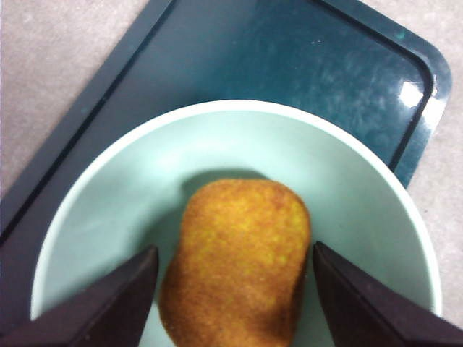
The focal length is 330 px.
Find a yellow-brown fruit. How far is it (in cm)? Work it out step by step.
Position in the image: (235, 268)
Opposite edges: (174, 255), (304, 275)
Span in the image = sqrt((304 - 174)^2 + (275 - 255)^2) = 132 px
Actual span ≈ 4.8 cm
Depth = focal length * actual span / span in the image = 330 * 4.8 / 132 = 12.0 cm
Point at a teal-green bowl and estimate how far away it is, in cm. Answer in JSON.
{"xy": [362, 188], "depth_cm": 12.0}
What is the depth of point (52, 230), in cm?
9.6
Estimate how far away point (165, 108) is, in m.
0.167
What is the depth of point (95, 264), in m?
0.116
